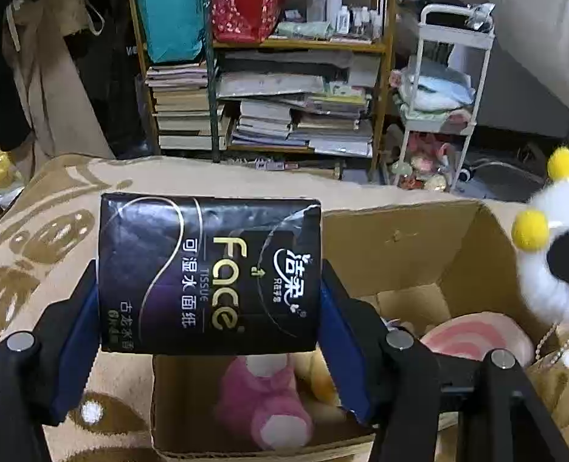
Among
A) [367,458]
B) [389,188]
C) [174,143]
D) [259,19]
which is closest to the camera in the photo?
[367,458]

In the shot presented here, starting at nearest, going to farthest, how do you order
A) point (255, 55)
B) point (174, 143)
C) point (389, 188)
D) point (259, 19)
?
point (389, 188) < point (259, 19) < point (255, 55) < point (174, 143)

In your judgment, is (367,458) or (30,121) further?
(30,121)

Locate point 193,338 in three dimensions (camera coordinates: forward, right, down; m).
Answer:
(0.098, -0.024, 0.030)

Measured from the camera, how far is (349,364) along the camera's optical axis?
8.8 cm

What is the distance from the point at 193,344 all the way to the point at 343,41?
0.956m

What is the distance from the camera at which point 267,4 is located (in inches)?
32.13

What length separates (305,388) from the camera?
9.59 inches

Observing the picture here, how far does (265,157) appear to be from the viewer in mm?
1144

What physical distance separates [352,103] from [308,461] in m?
0.949

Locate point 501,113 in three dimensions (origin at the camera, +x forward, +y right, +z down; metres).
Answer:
(1.242, 0.872, -0.403)

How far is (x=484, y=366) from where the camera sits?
3.10 inches

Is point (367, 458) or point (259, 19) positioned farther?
point (259, 19)

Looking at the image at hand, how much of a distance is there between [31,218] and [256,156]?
0.804 m

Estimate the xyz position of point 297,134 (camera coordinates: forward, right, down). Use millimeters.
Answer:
(1091, 43, -285)

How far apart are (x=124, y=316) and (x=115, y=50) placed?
1108mm

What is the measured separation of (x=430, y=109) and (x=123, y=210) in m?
0.888

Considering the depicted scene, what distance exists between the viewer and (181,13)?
0.778m

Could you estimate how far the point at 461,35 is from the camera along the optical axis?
68.7 centimetres

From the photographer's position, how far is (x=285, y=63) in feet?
3.235

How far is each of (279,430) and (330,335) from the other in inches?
3.57

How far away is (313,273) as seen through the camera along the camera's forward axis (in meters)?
0.107
